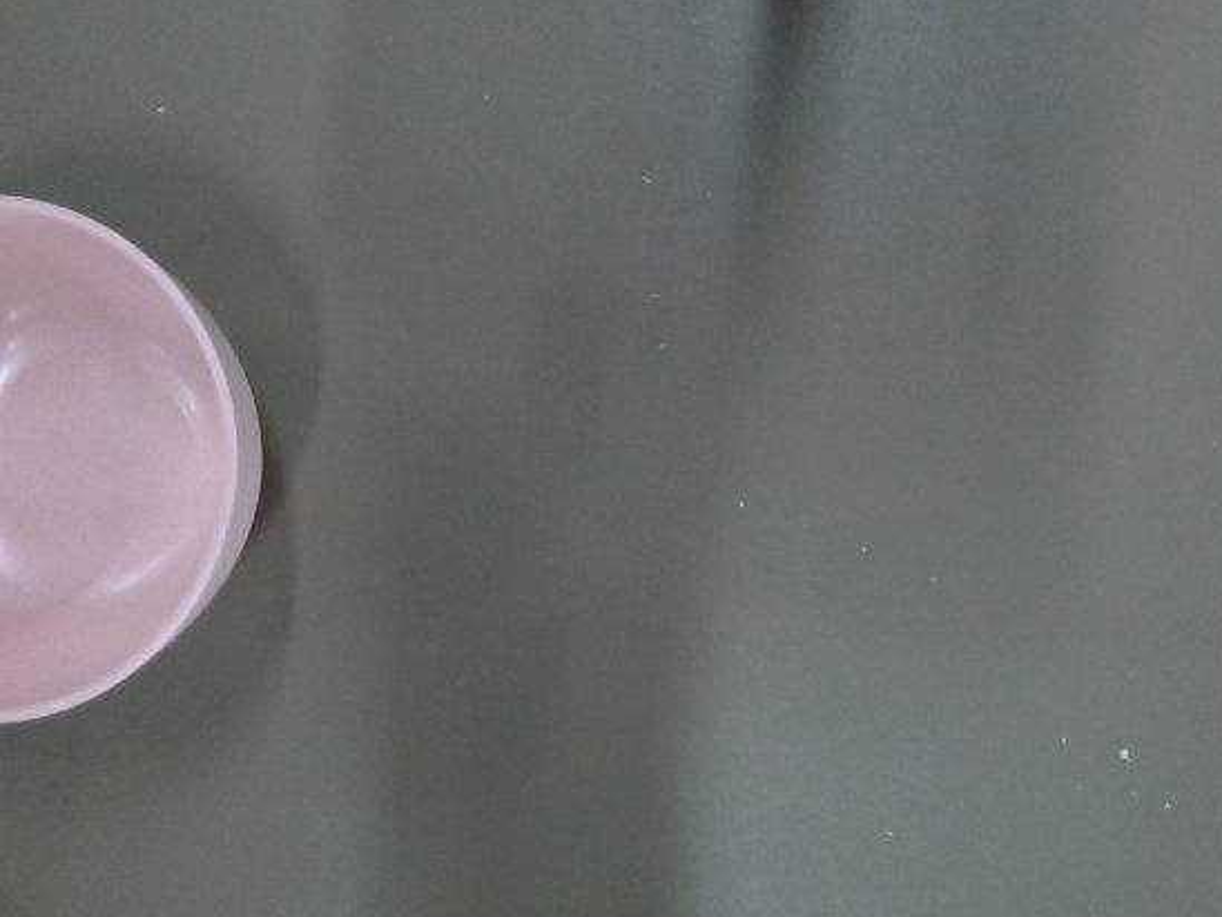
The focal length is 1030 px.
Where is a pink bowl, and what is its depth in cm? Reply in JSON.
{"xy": [130, 451], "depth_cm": 31.2}
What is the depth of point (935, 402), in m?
0.309
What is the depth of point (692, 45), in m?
0.311
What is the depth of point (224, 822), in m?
0.315
